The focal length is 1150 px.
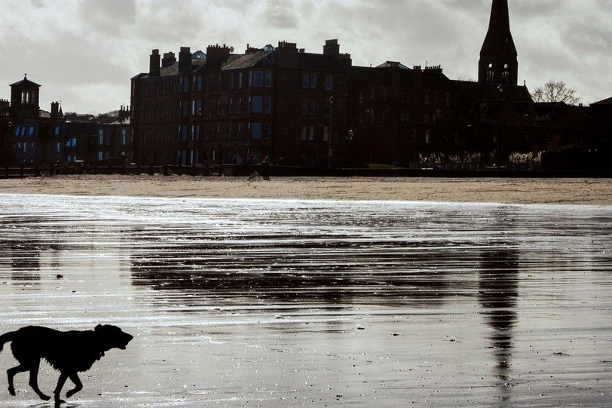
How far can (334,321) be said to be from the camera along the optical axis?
1228 centimetres

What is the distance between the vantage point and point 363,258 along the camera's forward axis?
833 inches

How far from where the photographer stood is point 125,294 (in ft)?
48.3

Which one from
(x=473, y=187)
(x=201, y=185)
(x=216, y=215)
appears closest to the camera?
(x=216, y=215)

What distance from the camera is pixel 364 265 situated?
64.6 feet

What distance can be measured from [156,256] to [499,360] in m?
12.1

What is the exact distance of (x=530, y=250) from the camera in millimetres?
23384

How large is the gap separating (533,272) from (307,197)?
42.2m

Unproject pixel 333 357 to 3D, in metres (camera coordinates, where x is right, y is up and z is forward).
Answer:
(0.24, -1.32, 10.02)

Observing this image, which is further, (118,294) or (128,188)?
(128,188)

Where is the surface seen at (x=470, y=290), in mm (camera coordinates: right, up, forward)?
(2193, -1156, 15552)

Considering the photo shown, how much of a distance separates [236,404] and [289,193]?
56674 mm

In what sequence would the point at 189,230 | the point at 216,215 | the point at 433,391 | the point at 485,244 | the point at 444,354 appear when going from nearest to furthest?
1. the point at 433,391
2. the point at 444,354
3. the point at 485,244
4. the point at 189,230
5. the point at 216,215

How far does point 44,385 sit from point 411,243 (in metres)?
17.6

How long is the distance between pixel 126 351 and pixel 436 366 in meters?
2.70

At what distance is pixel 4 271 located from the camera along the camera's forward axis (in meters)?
17.9

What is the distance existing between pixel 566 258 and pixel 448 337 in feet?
35.3

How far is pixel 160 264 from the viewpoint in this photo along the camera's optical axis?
19314 mm

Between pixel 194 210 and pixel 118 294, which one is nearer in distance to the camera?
pixel 118 294

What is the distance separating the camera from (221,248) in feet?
76.9

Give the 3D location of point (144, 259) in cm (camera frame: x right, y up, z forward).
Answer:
(-285, -99, 2026)

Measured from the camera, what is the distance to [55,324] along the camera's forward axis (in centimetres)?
1173

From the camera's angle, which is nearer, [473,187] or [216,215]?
[216,215]
